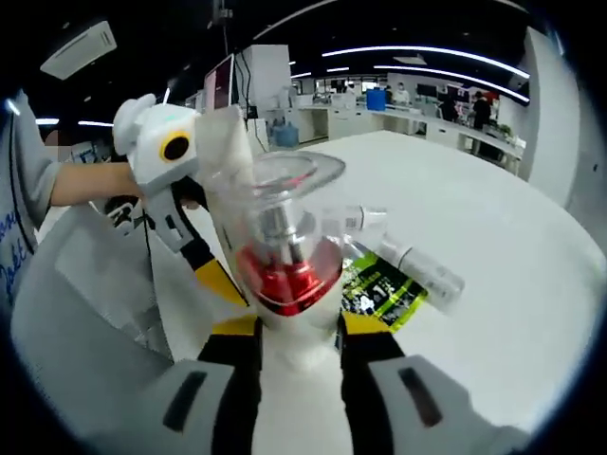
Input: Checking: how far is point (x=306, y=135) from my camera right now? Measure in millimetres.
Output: Roughly 3440 millimetres.
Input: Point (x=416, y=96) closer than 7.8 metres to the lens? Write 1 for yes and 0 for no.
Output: 1
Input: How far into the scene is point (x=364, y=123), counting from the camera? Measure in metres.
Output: It's roughly 2.28 metres from the lens.
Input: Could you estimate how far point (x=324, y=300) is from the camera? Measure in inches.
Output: 3 inches.
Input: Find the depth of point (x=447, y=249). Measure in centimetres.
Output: Depth: 23 centimetres.
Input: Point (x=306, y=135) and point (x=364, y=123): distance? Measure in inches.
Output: ~56 inches
